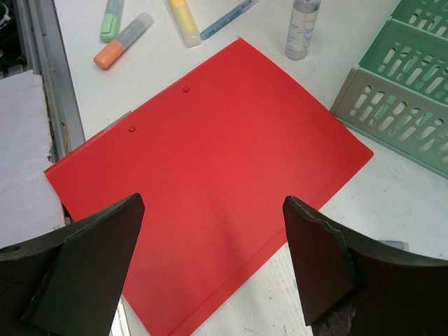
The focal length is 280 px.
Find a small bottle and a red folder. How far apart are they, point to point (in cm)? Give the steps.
Small bottle: pixel (302, 19), depth ≈ 33.2 cm
Red folder: pixel (235, 139), depth ≈ 33.4 cm
Offset across the image ≈ 16.9 cm
Depth offset = 33.4 - 33.2 = 0.2 cm
Straight-line distance = √(offset across the image² + depth offset²) = √(16.9² + 0.2²) = 16.9 cm
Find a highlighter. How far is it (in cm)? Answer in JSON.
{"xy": [128, 35], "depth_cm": 41.9}
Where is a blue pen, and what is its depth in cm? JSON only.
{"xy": [208, 33], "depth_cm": 41.3}
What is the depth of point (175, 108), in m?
0.351
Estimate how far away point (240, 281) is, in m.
0.280
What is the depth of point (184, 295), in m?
0.274
